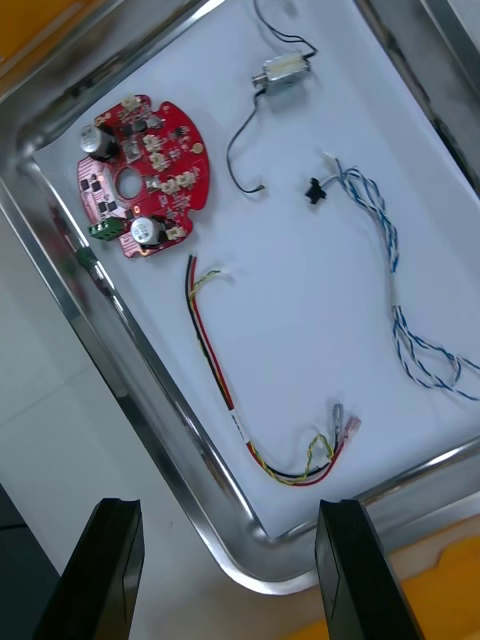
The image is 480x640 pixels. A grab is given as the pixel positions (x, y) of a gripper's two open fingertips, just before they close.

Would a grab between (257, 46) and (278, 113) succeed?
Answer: Yes

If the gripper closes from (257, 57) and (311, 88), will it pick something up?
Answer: Yes

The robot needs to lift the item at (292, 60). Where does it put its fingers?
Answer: [[273, 44], [294, 102]]

